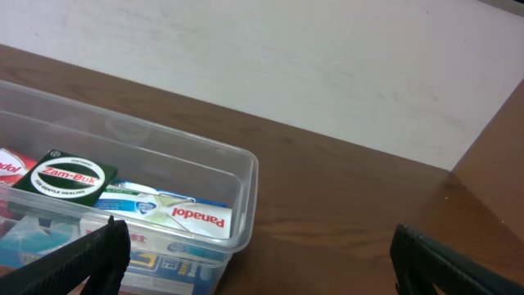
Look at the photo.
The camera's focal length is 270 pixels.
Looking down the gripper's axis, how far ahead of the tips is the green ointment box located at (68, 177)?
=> approximately 0.131 m
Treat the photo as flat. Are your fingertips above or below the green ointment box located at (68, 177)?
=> below
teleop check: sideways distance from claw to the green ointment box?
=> left 0.173 m
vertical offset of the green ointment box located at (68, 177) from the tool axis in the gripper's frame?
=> down 0.053 m
